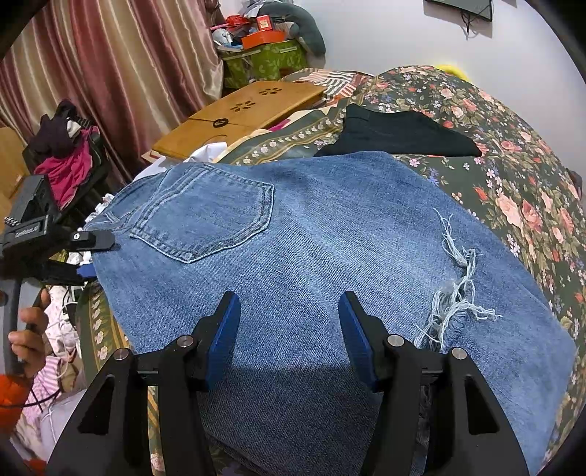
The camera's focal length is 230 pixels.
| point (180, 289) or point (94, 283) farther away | Point (94, 283) |
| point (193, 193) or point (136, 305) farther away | Point (193, 193) |
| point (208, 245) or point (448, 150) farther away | Point (448, 150) |
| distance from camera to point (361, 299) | 11.3 centimetres |
